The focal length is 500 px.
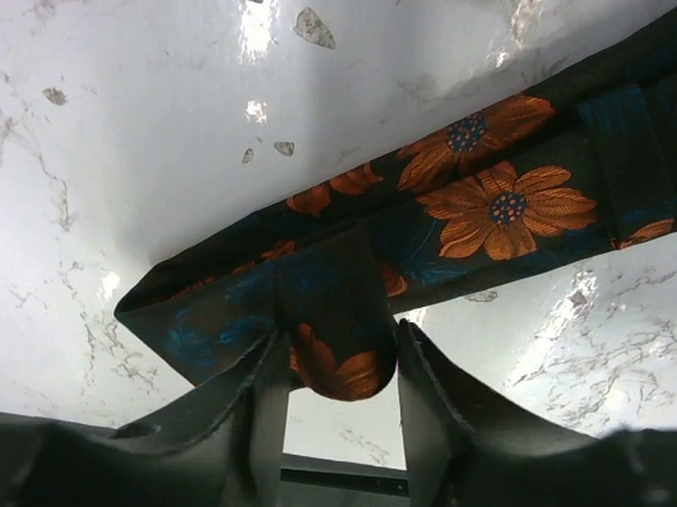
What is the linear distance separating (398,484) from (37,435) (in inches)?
11.07

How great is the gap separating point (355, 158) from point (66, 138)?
8.4 centimetres

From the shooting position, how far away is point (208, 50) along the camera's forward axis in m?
0.128

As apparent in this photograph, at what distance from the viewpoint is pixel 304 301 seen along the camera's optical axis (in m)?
0.134

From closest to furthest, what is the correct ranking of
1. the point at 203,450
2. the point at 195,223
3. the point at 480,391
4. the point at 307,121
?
1. the point at 203,450
2. the point at 480,391
3. the point at 307,121
4. the point at 195,223

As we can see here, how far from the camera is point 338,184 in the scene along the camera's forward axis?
143 millimetres

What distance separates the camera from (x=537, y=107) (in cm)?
11.9

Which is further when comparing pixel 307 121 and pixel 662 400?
pixel 662 400

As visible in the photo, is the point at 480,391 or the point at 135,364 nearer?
the point at 480,391

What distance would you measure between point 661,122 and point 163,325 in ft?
0.468

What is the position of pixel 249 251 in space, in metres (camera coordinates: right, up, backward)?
(-0.029, 0.001, -0.162)

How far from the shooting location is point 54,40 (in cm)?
12.9

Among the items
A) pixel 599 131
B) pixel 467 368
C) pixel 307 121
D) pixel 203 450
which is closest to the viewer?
pixel 203 450

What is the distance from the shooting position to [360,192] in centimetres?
14.3

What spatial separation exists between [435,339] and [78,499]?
165mm

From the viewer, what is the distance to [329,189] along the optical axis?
0.145 meters

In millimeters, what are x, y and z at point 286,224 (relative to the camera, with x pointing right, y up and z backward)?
(-16, 9, -155)

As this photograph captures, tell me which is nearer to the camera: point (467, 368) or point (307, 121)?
point (307, 121)

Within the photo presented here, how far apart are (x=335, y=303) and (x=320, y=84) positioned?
0.188ft

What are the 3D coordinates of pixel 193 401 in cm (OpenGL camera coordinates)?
(-2.6, -2.6, -8.8)

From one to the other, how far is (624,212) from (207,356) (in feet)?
0.409

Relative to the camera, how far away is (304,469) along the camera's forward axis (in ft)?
0.913

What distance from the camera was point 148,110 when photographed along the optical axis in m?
0.140
